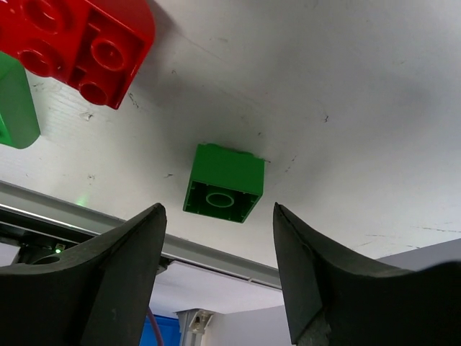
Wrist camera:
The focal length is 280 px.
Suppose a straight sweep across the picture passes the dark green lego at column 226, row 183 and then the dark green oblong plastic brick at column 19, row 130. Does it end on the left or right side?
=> Left
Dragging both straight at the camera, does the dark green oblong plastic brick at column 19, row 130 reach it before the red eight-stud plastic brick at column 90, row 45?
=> No
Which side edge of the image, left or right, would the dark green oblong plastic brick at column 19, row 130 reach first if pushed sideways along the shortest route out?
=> Left
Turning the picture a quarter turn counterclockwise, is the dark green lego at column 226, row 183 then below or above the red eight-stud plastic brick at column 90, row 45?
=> Above
